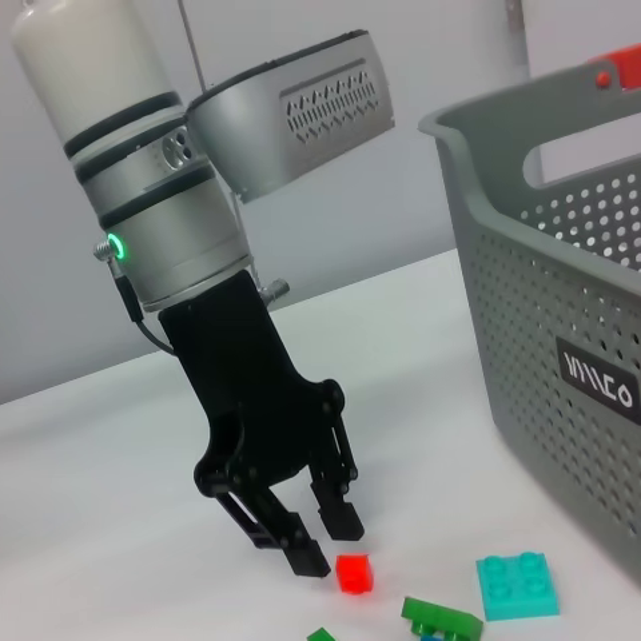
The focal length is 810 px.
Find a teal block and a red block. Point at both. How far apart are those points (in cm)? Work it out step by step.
Teal block: pixel (517, 590), depth ≈ 36.9 cm
Red block: pixel (354, 573), depth ≈ 40.3 cm
Offset in the image plane ≈ 6.8 cm
Depth offset = 40.3 − 36.9 = 3.4 cm
Distance = √(offset in the image plane² + depth offset²) = √(6.8² + 3.4²) = 7.6 cm
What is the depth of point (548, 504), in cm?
42.9
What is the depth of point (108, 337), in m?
0.80
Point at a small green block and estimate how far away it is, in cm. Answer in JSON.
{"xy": [429, 613], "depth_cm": 36.6}
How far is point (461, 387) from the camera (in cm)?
55.9
